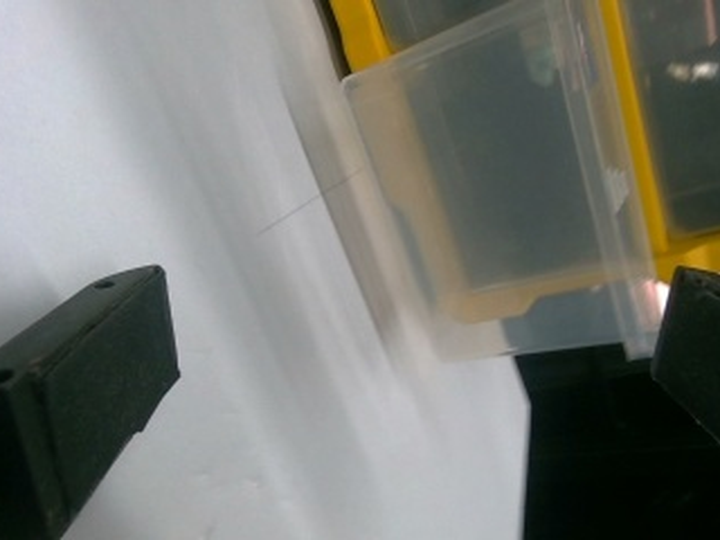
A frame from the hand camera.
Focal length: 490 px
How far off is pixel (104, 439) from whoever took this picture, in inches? 2.6
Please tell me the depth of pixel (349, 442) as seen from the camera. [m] 0.170
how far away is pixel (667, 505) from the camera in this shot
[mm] 1087
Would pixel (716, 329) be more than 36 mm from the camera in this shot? Yes.
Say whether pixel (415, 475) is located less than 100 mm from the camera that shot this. No.
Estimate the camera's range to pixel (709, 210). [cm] 21.9
